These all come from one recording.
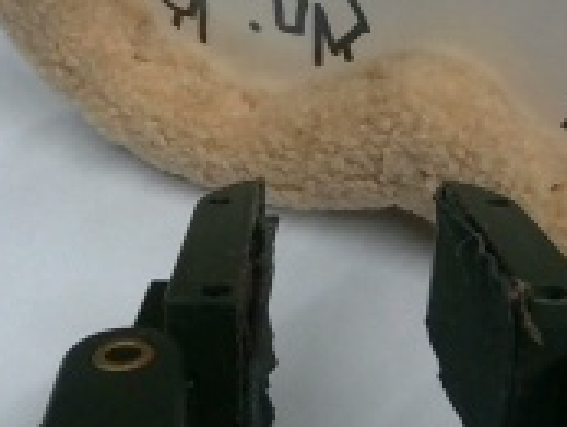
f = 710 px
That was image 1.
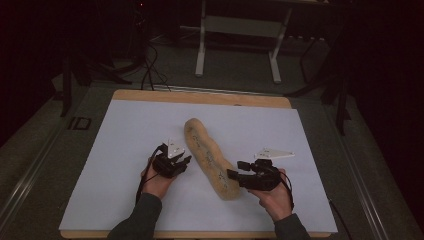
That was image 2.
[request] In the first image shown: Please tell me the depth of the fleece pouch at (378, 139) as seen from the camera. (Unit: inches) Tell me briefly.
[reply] It's roughly 5.6 inches from the lens.
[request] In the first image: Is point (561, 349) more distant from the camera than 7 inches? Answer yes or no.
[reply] No
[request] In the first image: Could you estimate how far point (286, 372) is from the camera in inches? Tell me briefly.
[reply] Somewhere near 5.9 inches.
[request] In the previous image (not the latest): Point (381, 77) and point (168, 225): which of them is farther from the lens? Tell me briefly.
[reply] Point (168, 225) is the more distant one.
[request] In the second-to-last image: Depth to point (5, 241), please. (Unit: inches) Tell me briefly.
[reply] Close to 6.8 inches.
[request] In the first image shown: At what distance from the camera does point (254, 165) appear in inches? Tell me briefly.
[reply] Around 6.2 inches.
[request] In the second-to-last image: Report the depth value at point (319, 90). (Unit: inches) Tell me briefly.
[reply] 5.9 inches.
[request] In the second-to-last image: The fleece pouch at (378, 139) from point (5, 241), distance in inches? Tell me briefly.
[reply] Roughly 3.7 inches in a straight line.
